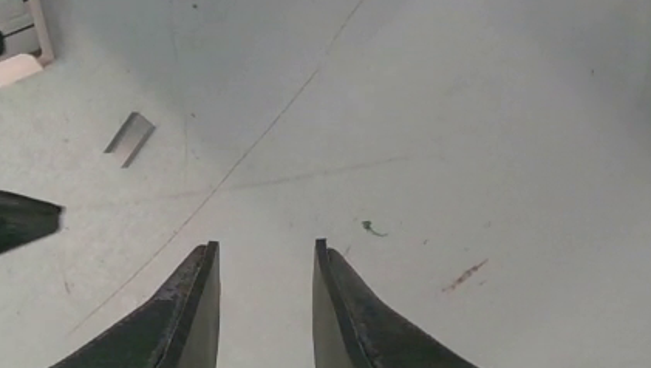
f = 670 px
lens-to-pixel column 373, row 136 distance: 12.3 inches
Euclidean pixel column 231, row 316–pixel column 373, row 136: 4.4 inches
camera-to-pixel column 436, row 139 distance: 12.2 inches
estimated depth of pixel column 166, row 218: 12.9 inches
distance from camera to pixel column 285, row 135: 12.6 inches
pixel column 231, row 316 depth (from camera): 12.7 inches
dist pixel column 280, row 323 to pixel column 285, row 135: 3.6 inches
